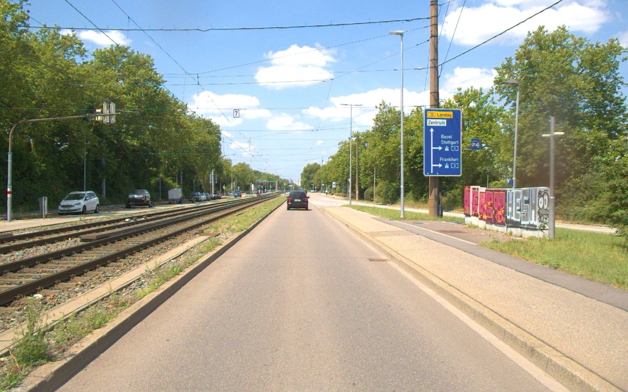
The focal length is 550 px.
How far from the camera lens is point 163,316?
262 inches

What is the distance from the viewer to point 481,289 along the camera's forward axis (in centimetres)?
775

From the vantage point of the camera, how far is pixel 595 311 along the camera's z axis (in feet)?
20.3

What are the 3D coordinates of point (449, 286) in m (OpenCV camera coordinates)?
(2.03, 1.29, 8.28)

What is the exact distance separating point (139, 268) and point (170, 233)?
1118 centimetres

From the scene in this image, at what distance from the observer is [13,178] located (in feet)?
149

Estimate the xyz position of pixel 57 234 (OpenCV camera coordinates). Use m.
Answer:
(-9.26, 1.34, 20.01)

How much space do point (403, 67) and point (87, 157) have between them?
43.2 meters

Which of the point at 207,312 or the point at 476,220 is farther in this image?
the point at 476,220

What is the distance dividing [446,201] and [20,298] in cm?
5601

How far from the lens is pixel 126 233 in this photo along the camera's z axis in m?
20.2

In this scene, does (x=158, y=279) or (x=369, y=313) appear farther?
(x=158, y=279)

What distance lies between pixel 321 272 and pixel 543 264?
4015mm

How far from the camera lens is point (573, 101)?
41177 mm

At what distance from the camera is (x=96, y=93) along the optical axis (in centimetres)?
5049

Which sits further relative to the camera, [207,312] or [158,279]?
[158,279]

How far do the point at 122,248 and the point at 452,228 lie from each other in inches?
432

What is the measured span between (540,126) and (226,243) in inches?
1299

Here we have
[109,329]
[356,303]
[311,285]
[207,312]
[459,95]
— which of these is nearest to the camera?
[109,329]

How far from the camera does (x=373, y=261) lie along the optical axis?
1230 centimetres

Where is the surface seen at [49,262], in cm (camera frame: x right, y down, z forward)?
(-584, 141, 1222)

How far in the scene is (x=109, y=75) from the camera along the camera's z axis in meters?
57.7

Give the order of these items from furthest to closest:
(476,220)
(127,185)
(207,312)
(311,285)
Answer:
(127,185) → (476,220) → (311,285) → (207,312)
